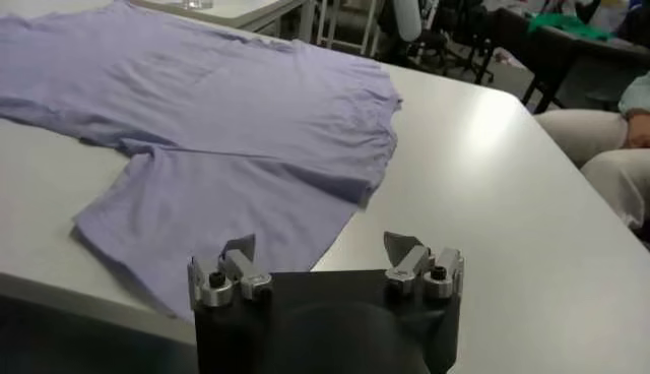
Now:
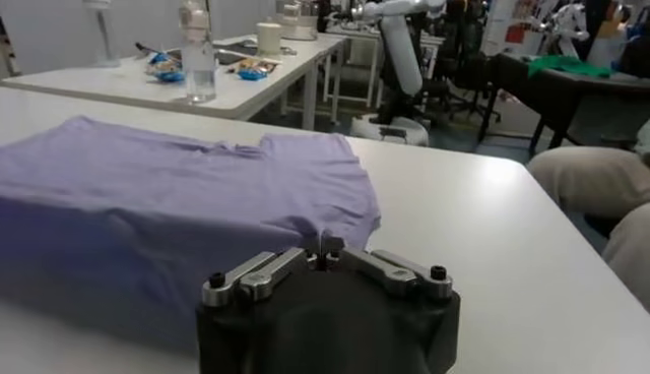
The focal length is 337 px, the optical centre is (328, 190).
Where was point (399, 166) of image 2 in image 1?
[400, 84]
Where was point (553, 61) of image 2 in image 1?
[553, 19]
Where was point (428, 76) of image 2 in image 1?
[426, 27]
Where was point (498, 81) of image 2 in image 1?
[496, 39]
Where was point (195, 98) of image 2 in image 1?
[191, 3]
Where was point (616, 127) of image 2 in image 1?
[604, 93]
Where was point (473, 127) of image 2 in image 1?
hidden
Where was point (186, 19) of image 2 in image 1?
out of view
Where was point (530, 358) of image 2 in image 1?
[510, 228]
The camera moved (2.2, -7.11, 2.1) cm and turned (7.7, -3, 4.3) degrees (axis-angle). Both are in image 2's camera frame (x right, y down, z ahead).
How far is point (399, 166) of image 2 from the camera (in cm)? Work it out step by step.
In image 1: (400, 84)
Lens distortion: small
With the camera's turn undone = (400, 84) rotated by (-7.7, 3, -4.3) degrees = (410, 125)
Disparity in y = 125 - 166 = -41 px
Pixels from centre = 125 - 190 = -65 px
Depth = (focal length * move down - pixels from centre * move ahead) / disparity = (337 * (-7.11) - (-65) * 2.1) / (-41) = (-2396.07 - (-136.5)) / (-41) = -2259.57 / (-41) = 55.1 cm
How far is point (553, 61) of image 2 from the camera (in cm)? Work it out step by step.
In image 1: (553, 19)
Lens distortion: small
With the camera's turn undone = (553, 19) rotated by (-7.7, 3, -4.3) degrees = (553, 52)
Disparity in y = 52 - 61 = -9 px, too small to triangulate
Depth by eye: about 225.0 cm
